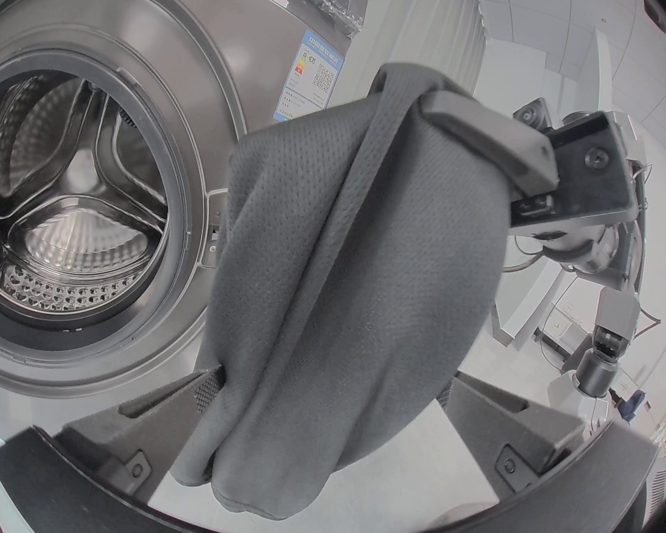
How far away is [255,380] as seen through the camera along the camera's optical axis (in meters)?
0.085

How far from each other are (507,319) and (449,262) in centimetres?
182.7

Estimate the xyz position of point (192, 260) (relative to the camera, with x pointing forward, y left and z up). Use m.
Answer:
(0.210, 0.160, 0.006)

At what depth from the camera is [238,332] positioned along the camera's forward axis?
0.078 m

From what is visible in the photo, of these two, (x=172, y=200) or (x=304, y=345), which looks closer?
(x=304, y=345)

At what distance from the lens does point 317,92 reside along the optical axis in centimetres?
19.8

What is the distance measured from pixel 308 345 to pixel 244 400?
0.046m

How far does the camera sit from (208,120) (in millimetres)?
146

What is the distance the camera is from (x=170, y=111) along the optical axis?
12.0 centimetres

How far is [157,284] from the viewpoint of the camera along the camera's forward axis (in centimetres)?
18.8

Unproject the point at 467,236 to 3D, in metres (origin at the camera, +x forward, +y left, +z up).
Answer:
(0.065, -0.046, 0.010)

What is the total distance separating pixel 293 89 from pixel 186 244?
202 millimetres

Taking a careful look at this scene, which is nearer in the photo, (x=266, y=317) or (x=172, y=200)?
(x=266, y=317)

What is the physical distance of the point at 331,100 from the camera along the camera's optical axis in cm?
21.8

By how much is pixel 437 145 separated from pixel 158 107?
20.5 centimetres

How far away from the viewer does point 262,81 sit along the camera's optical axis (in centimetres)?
15.2

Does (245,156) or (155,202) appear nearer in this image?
(245,156)
